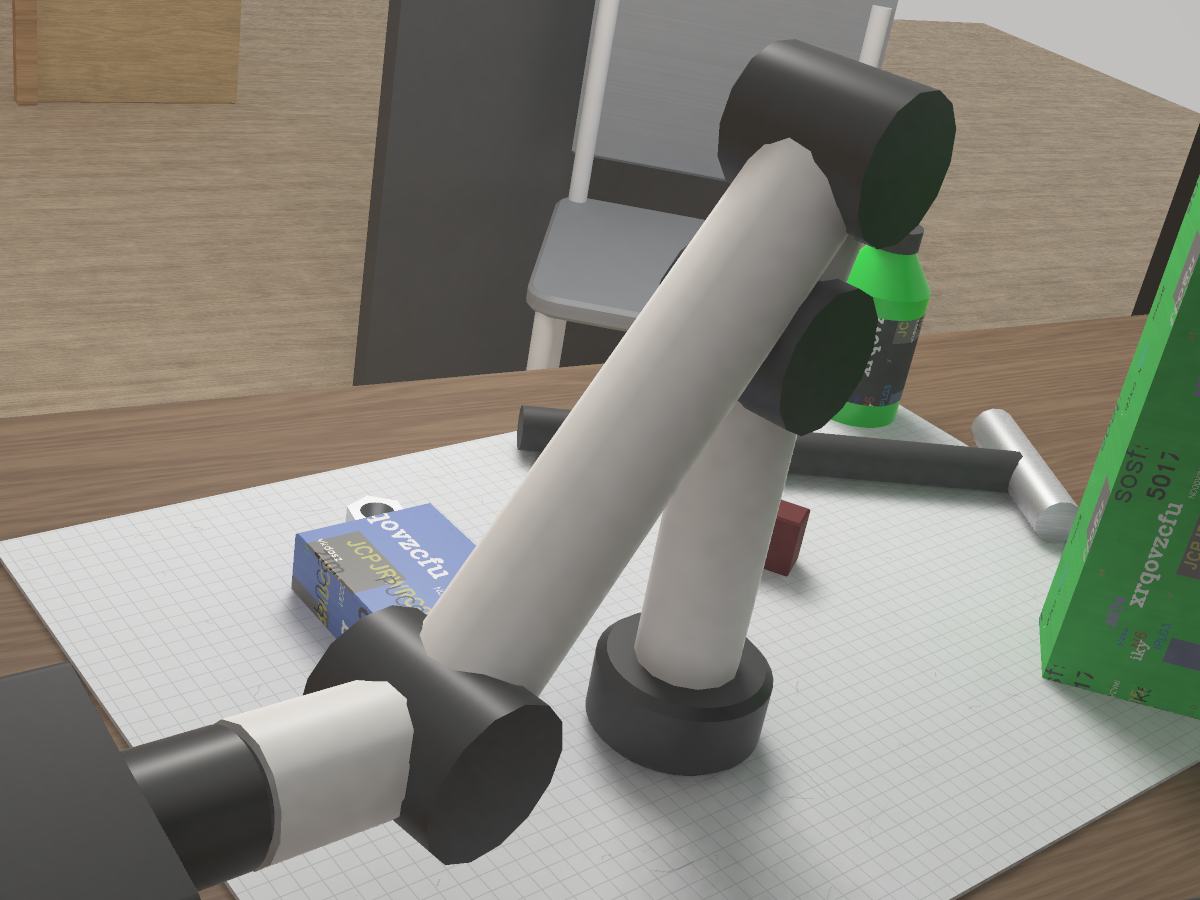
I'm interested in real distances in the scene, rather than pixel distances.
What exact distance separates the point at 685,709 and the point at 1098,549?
0.22m

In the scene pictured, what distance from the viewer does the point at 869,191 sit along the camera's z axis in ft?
1.67

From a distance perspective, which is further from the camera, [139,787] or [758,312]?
[758,312]

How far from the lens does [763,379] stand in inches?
20.82

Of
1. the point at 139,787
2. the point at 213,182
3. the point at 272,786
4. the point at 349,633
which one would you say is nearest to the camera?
the point at 139,787

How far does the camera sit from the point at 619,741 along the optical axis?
0.61 m

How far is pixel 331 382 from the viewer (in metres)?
2.65

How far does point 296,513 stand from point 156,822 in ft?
1.21

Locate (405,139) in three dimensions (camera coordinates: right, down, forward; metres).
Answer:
(-0.286, -0.457, 2.234)

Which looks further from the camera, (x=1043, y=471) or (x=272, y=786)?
(x=1043, y=471)

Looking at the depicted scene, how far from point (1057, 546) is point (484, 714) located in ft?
1.59

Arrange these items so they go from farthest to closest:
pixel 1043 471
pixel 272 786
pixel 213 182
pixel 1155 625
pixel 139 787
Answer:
pixel 213 182, pixel 1043 471, pixel 1155 625, pixel 272 786, pixel 139 787

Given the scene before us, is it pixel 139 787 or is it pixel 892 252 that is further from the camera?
pixel 892 252

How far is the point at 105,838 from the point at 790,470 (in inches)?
21.16

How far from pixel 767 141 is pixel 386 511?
11.83 inches

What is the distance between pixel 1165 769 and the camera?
2.209 ft

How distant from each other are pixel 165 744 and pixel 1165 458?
446 millimetres

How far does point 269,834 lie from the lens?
1.362 ft

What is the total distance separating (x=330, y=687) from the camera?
46.8 cm

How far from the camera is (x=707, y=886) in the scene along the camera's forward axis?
563mm

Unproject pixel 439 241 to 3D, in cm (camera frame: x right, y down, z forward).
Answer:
(-24.8, -32.2, 234.8)

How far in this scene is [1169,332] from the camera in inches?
25.09

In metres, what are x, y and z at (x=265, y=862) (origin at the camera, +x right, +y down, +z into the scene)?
(-0.094, 0.116, 0.425)
